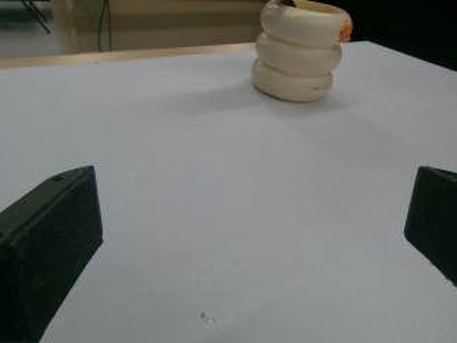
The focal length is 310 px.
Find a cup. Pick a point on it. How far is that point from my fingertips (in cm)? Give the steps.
Where the fingertips would meet: pixel (245, 192), depth ≈ 11.4 cm
Cup: pixel (300, 55), depth ≈ 33.8 cm
Ahead = object depth - fingertip depth = 33.8 - 11.4 = 22.4 cm
Right of the fingertips ≈ 7.9 cm
Down from the fingertips ≈ -13.5 cm
Total distance = √(ahead² + right² + down²) = √(22.4² + 7.9² + (-13.5)²) = 27.3 cm
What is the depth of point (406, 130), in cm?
35.0
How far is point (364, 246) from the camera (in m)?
0.204
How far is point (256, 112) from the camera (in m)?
0.345
